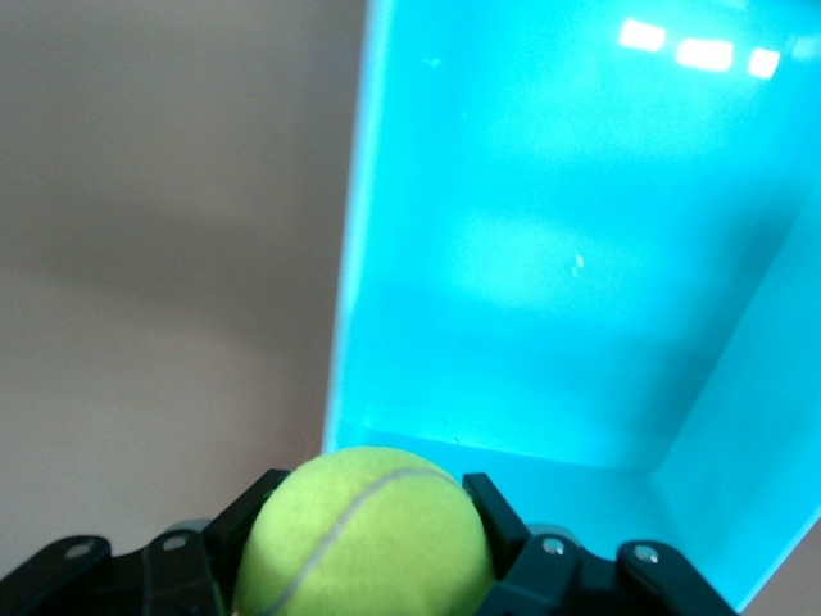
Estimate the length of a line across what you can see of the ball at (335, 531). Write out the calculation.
Real span ≈ 5.7 cm
Opposite edges: (249, 531), (484, 531)
Span in pixels = 484 - 249 = 235 px
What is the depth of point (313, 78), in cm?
25.6
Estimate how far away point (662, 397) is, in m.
0.34
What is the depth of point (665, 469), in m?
0.36
